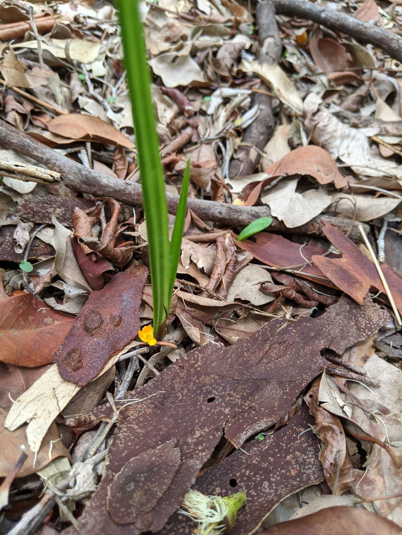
1. Is the narrow green leaf at <178, 232> at a shallower depth than the thin bare stick at <37, 38>? (Y/N)
Y
2. between the surface at <215, 51> and the dry brown leaf at <88, 129> which is further from camera
Answer in a sentence.
That would be the surface at <215, 51>.
3. distance from camera to the dark brown bark piece at <102, 327>? Answer in a sentence.
Its depth is about 0.262 metres.
